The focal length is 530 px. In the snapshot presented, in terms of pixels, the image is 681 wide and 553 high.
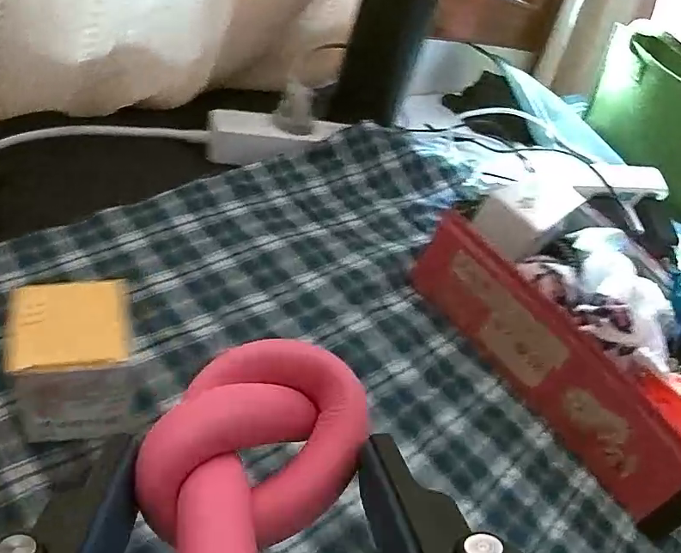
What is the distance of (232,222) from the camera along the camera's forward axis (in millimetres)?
338

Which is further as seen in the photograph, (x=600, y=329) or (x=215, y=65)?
(x=215, y=65)

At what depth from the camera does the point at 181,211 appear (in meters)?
0.330

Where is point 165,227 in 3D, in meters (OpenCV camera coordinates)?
(-0.108, -0.032, 0.316)

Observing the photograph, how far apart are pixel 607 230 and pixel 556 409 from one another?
17.4cm

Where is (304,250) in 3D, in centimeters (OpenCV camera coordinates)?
(-2.3, -1.7, 33.6)

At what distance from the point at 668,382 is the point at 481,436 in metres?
0.116

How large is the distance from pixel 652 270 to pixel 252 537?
390 mm

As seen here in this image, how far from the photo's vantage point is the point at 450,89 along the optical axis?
3.084 ft

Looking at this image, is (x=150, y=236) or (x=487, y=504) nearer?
(x=487, y=504)

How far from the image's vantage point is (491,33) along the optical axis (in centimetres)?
97.9

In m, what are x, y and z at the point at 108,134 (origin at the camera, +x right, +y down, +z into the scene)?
(-0.175, -0.113, 0.371)

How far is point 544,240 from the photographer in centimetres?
31.8

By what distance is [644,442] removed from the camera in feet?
0.785

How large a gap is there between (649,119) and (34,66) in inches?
33.63

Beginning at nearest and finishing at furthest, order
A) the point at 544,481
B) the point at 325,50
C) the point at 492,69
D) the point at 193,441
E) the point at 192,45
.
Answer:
the point at 193,441 < the point at 544,481 < the point at 192,45 < the point at 325,50 < the point at 492,69

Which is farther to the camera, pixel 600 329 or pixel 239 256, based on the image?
pixel 239 256

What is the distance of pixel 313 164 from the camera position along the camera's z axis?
405 millimetres

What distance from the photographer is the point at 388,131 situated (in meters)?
0.447

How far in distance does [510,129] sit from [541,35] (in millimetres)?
547

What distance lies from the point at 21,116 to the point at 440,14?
70.0 centimetres

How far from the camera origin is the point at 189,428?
0.337ft

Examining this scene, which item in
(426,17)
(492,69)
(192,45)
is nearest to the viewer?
(192,45)
